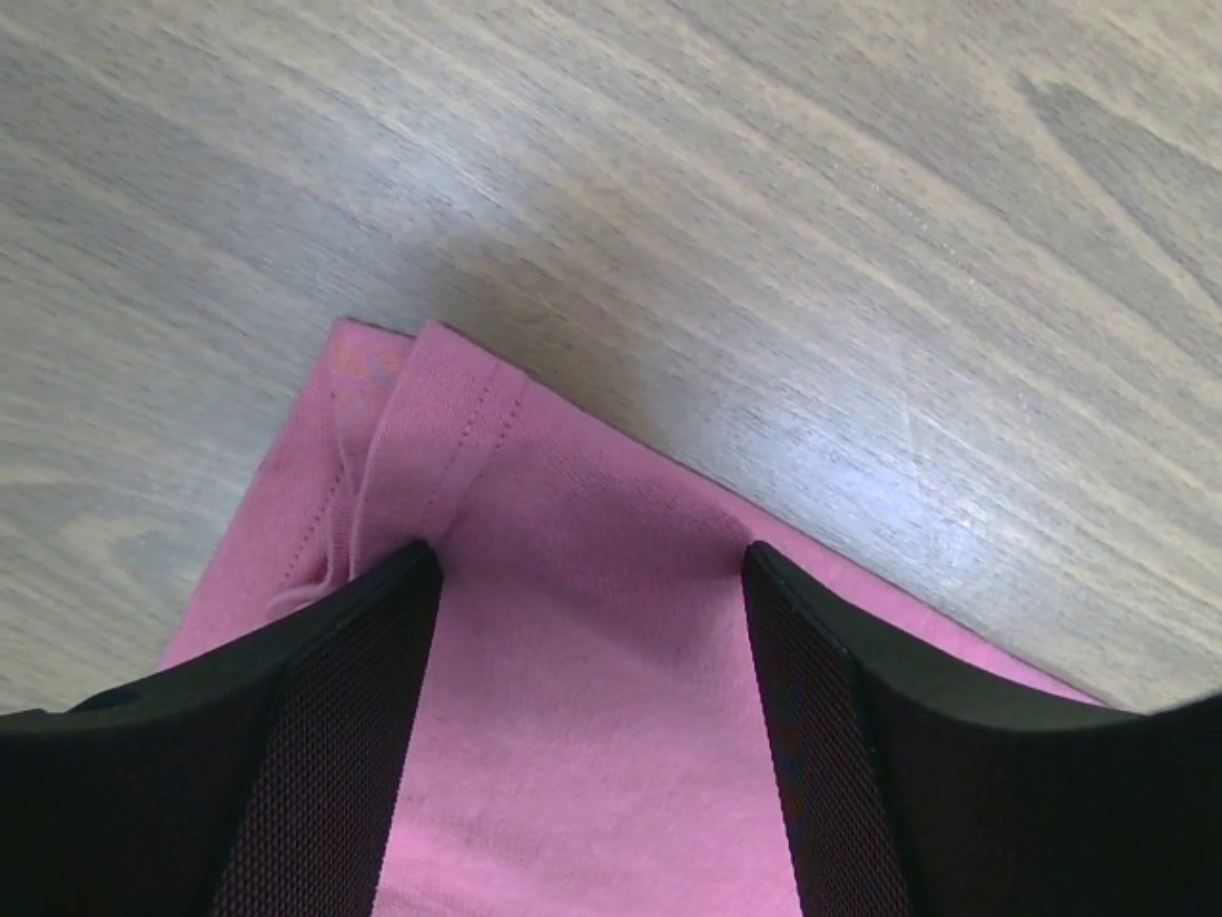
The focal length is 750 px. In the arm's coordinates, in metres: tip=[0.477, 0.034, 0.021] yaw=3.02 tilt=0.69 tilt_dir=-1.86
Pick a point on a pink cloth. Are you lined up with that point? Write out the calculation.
Pink cloth: pixel (587, 778)
Going straight down, the gripper lands at: (584, 543)
Offset right in the image ≈ 0.000 m
Offset up in the image ≈ -0.057 m
Image right, in the arm's axes = (cos(yaw), sin(yaw)) = (cos(3.02), sin(3.02)) = (-0.993, 0.121)
Image up, in the arm's axes = (-sin(yaw), cos(yaw)) = (-0.121, -0.993)
Move = offset right × image right + offset up × image up = 0.000 × (-0.993, 0.121) + (-0.057) × (-0.121, -0.993) = (0.007, 0.057) m
New position = tip + move = (0.477, 0.034) + (0.007, 0.057) = (0.484, 0.091) m
Length of the move = √(0.007² + 0.057²) = 0.057 m
Lined up (within 0.02 m)? 0.057 ≥ 0.02, so no
